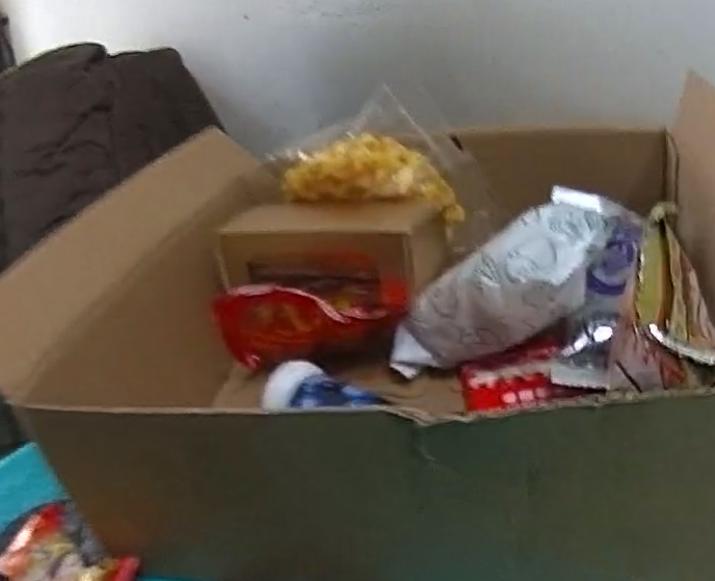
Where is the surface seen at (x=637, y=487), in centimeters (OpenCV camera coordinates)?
(6.7, 4.5, 13.7)

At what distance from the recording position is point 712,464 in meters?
0.130

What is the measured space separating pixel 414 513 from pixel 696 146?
0.208 m

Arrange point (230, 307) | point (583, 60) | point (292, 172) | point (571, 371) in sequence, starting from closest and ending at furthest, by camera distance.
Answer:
point (571, 371)
point (230, 307)
point (292, 172)
point (583, 60)

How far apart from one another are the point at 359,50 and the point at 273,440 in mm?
724

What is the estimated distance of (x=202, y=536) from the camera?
0.640 ft

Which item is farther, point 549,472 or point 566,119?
point 566,119

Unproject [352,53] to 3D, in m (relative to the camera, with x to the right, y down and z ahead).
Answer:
(-0.015, -0.313, 0.800)

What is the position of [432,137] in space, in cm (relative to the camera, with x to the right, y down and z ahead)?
(3.4, -7.5, 30.2)

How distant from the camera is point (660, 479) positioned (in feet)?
0.442

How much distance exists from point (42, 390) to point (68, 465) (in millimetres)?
30

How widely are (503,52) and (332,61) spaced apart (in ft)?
0.967

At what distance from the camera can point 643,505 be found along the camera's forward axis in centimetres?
14.0

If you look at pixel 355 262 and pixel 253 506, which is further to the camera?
pixel 355 262

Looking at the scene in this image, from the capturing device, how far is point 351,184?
0.310 meters

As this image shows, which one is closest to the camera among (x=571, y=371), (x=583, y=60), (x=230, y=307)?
(x=571, y=371)

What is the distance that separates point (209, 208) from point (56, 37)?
1947 millimetres

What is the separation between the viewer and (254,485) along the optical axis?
0.555 ft

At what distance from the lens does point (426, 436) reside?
140 millimetres

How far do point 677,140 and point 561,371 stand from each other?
0.150m

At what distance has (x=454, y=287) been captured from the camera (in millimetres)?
257

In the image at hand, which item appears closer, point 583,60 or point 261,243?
point 261,243

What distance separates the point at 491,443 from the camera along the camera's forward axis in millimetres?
137
